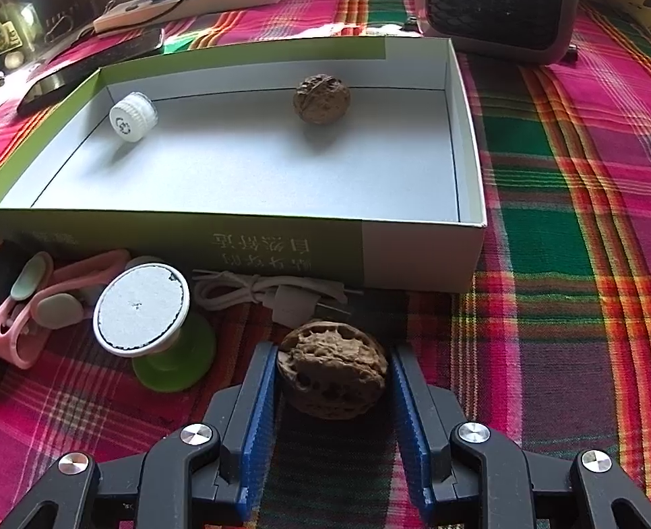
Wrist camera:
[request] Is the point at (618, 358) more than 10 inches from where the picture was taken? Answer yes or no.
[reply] No.
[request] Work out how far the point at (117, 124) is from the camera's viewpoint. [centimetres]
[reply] 22.1 centimetres.
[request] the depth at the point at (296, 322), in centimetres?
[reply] 13.7 centimetres.
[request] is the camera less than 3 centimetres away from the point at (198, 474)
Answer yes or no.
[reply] No.
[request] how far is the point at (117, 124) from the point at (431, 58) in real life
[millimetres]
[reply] 191 millimetres.
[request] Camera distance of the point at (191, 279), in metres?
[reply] 0.152 metres.
